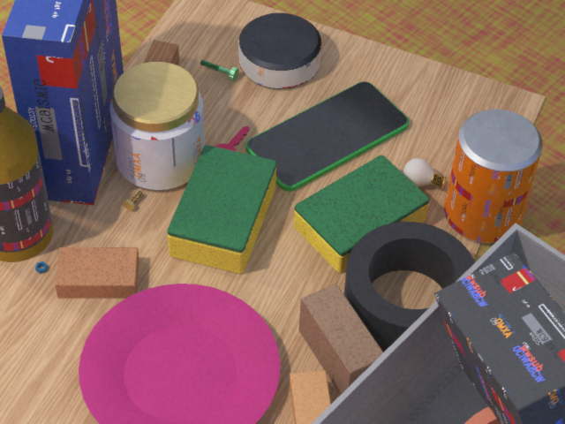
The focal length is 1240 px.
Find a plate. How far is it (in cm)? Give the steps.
Pixel: (179, 359)
Endpoints: (81, 353), (278, 353)
Span in pixels = 278 − 81 = 197 px
Actual span ≈ 16.7 cm
Distance from the camera = focal length × actual span / span in pixels = 1240 × 16.7 / 197 = 105.1 cm
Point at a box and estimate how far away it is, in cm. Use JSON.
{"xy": [336, 336], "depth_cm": 102.7}
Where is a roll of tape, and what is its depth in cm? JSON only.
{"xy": [396, 255], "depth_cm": 111.5}
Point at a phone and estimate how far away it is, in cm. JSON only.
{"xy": [328, 134], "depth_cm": 122.7}
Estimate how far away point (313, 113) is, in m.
1.245
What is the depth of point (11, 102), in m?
1.258
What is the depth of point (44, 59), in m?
1.029
